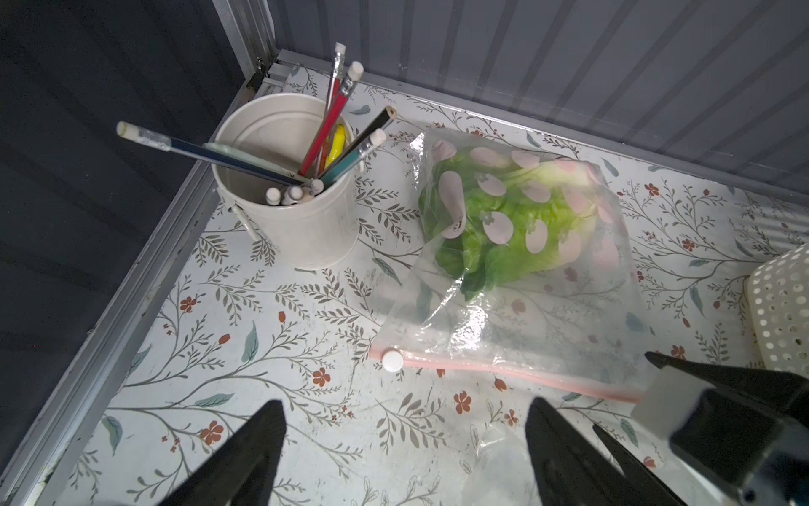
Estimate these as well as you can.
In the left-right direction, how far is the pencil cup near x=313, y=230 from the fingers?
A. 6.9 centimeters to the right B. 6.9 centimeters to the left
B.
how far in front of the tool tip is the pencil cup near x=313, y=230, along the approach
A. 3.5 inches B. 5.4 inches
B.
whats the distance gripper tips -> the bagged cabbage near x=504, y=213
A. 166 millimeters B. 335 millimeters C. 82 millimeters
A.
